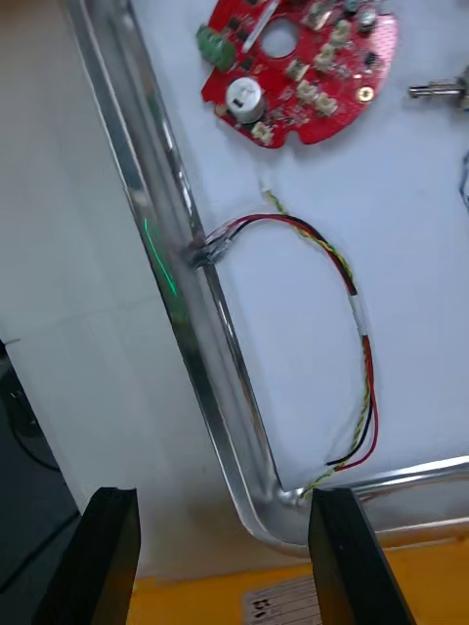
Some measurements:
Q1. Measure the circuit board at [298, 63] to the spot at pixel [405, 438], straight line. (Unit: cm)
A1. 21.3 cm

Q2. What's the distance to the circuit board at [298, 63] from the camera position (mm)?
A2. 181 mm

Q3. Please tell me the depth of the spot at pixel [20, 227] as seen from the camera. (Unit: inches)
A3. 9.1 in

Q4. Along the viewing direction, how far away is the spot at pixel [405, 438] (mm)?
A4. 231 mm

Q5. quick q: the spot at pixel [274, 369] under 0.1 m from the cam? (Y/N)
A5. N

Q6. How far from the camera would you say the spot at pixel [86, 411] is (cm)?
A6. 25.7 cm

